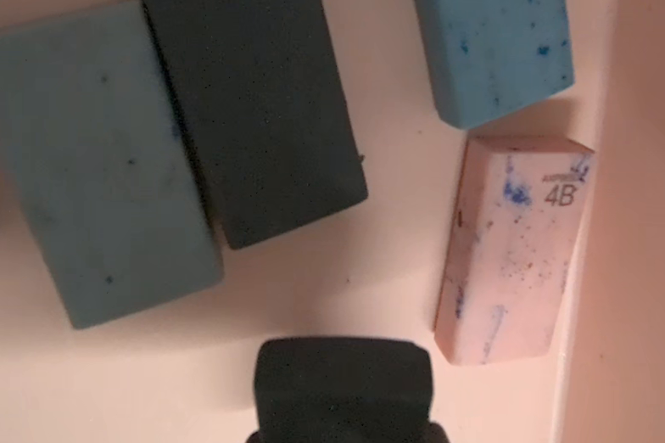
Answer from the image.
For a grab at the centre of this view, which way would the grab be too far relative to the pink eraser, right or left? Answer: Left.
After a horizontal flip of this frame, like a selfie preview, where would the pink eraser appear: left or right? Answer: Left.
